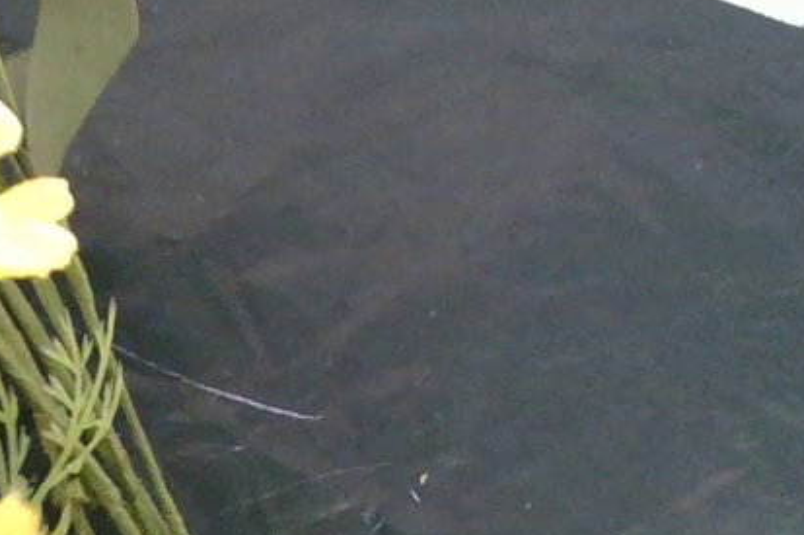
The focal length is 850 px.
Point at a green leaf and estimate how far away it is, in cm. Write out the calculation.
Pixel: (90, 10)
Edge pixels: (38, 24), (135, 42)
Size in pixels = √((135 − 38)² + (42 − 24)²) = 99 px
Physical size ≈ 1.4 cm
Distance = focal length × physical size / size in pixels = 850 × 1.4 / 99 = 12.0 cm
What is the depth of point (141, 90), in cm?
17.2
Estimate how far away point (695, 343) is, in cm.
16.8
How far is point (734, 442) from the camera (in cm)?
16.3
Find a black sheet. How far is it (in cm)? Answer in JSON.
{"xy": [629, 277], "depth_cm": 17.1}
